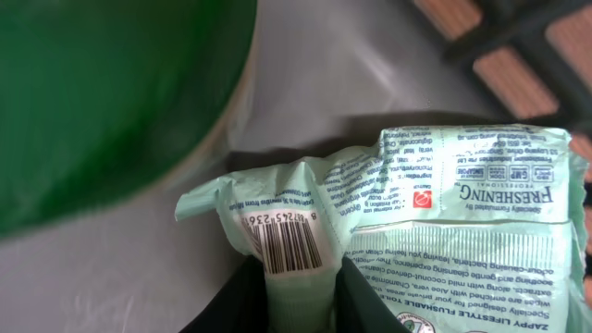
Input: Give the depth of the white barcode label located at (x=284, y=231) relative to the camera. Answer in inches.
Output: 3.1 in
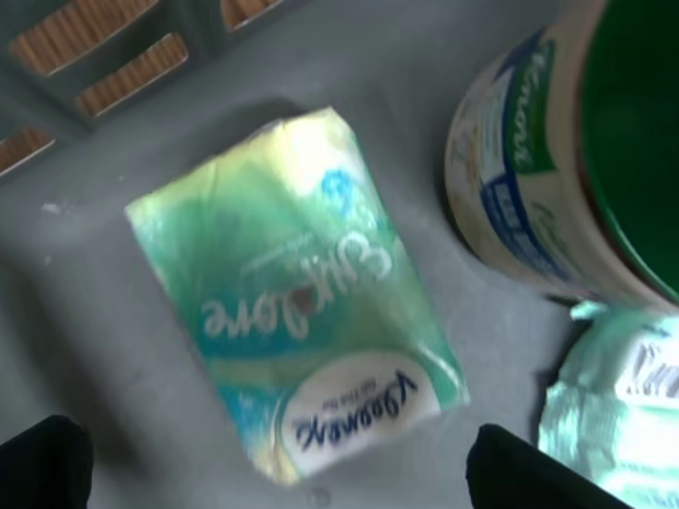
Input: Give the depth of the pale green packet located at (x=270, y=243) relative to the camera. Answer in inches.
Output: 4.0 in
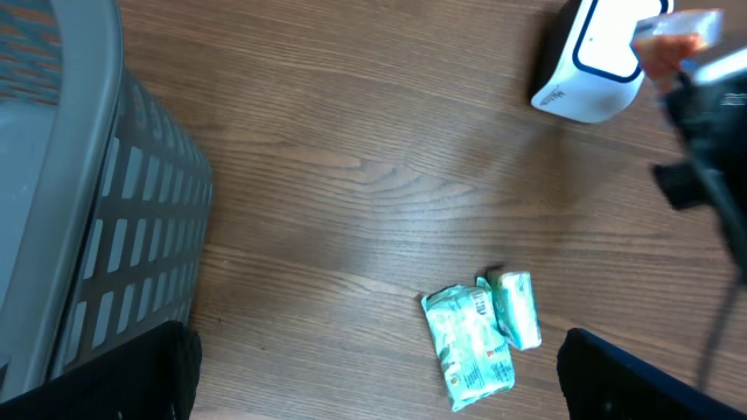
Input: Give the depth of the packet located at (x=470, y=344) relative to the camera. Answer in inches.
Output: 15.2 in
